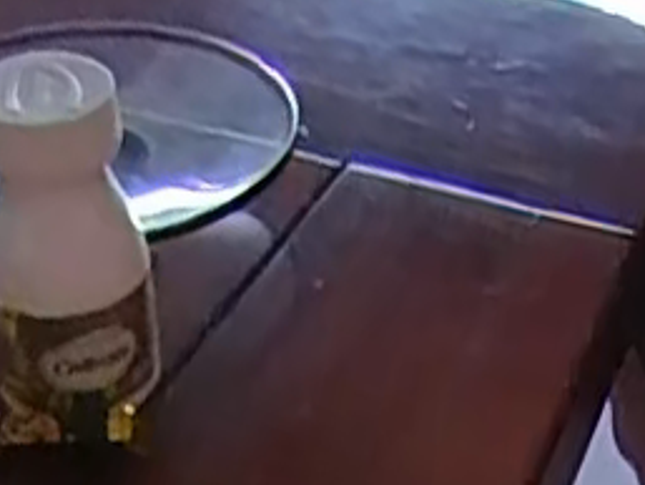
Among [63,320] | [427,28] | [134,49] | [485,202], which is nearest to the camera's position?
[63,320]

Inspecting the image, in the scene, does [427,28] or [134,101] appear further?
[427,28]

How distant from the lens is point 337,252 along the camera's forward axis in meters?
0.600

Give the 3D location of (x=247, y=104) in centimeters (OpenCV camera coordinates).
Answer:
(-3.1, -5.7, 59.0)

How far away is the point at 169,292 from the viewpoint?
0.643 m

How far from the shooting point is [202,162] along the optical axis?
61.6cm

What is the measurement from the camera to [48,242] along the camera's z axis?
16.44 inches

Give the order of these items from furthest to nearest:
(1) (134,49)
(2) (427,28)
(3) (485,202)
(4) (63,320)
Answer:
(2) (427,28) > (1) (134,49) > (3) (485,202) > (4) (63,320)

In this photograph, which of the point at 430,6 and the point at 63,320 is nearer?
the point at 63,320

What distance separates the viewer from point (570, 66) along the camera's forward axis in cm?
65.7

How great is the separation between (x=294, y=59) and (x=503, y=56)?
0.108 metres

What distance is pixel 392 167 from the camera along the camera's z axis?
22.29 inches

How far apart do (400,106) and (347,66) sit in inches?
1.70

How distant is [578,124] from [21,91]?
303 millimetres

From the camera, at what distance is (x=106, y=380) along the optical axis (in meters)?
0.441

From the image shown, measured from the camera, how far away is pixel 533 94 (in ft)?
2.113

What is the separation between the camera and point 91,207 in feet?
1.375

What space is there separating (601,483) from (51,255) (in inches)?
35.29

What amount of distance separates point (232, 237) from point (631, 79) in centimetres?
19.8

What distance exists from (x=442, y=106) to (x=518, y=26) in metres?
0.073

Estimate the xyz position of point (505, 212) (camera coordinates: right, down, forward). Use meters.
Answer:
(0.073, -0.012, 0.559)

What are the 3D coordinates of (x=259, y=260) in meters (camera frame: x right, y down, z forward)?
(-0.027, 0.008, 0.615)

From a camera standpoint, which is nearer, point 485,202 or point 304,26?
point 485,202
